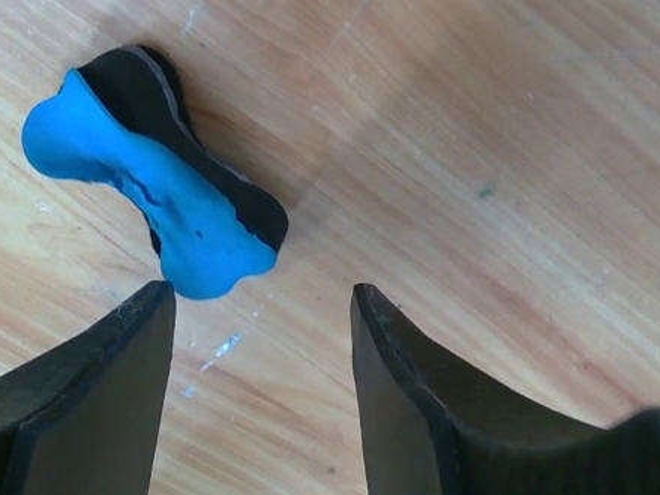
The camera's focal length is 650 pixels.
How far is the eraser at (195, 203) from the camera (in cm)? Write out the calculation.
Real span ≈ 7.2 cm
Edge pixels: (65, 78), (267, 272)
Apparent span = √((267 − 65)² + (272 − 78)²) = 280 px
Distance from the camera = focal length × real span / apparent span = 650 × 7.2 / 280 = 16.7 cm
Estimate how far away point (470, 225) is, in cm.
18.4
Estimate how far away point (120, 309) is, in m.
0.125
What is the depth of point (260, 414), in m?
0.247
